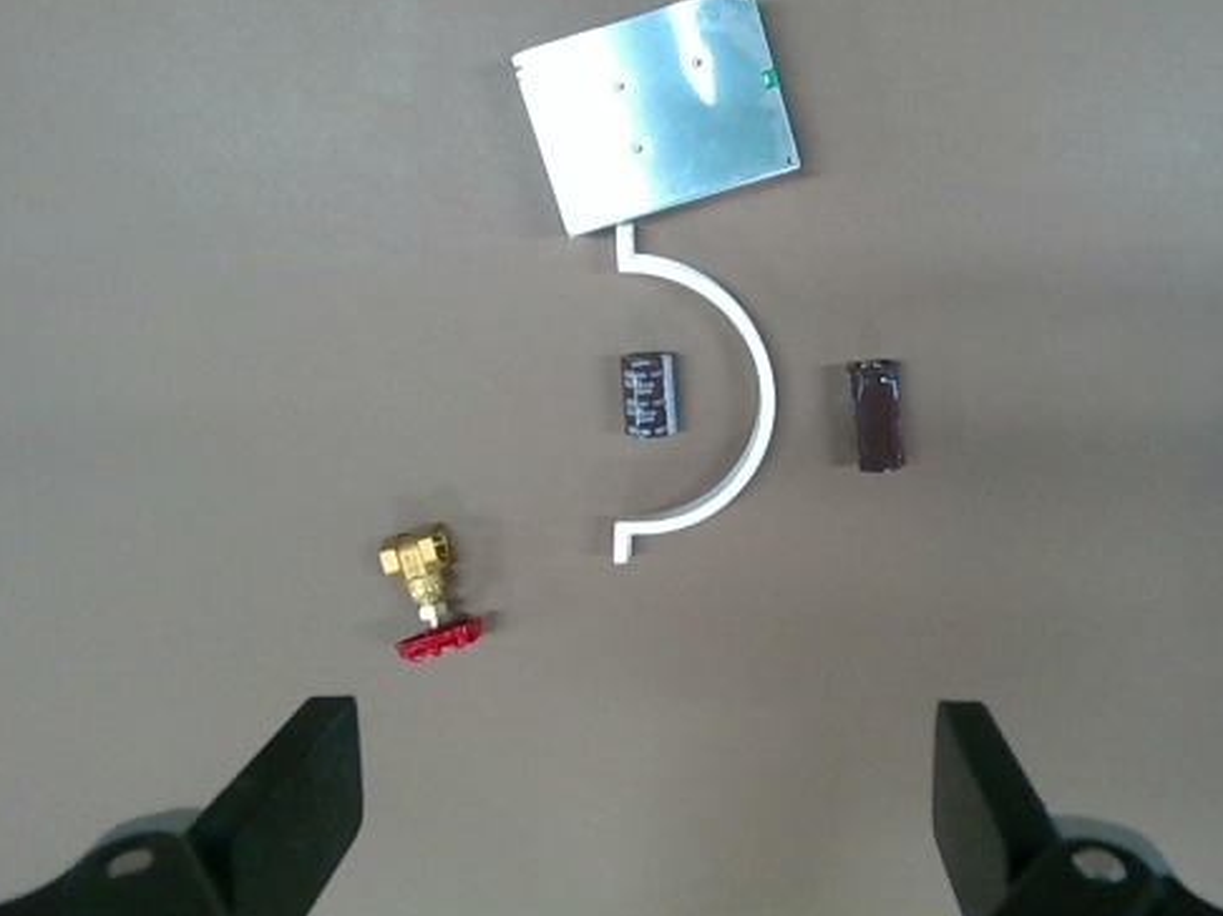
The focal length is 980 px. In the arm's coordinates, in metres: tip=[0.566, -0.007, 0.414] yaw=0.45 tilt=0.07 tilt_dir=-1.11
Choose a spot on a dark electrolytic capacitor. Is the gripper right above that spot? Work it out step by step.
Dark electrolytic capacitor: at (876, 376)
Spot straight below the gripper: (690, 376)
Offset right in the image ≈ 0.106 m
Offset up in the image ≈ 0.002 m
Image right, in the arm's axes = (cos(yaw), sin(yaw)) = (cos(0.45), sin(0.45)) = (0.900, 0.435)
Image up, in the arm's axes = (-sin(yaw), cos(yaw)) = (-0.435, 0.900)
Move = offset right * image right + offset up * image up = 0.106 * (0.900, 0.435) + 0.002 * (-0.435, 0.900) = (0.095, 0.048) m
Target = tip + move = (0.566, -0.007) + (0.095, 0.048) = (0.661, 0.041) m
Length of the move = sqrt(0.095^2 + 0.048^2) = 0.106 m
Lined up (within 0.02 m)? 0.106 >= 0.02, so no
